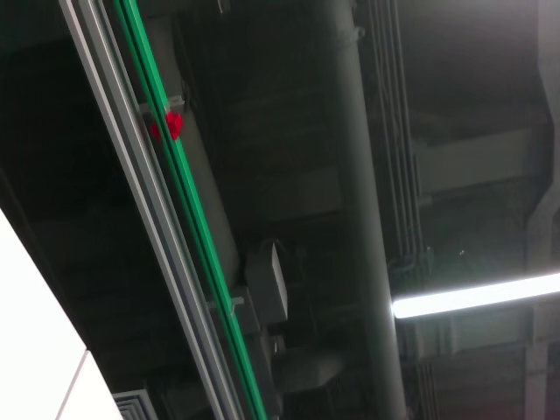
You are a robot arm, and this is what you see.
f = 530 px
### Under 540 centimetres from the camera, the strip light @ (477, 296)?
yes

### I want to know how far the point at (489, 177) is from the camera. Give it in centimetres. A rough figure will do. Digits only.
272

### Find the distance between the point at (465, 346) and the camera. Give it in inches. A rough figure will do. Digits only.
113

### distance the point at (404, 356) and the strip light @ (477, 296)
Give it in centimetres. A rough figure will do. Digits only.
56

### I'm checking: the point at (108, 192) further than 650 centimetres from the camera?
no

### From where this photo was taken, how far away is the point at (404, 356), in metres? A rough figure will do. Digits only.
2.92

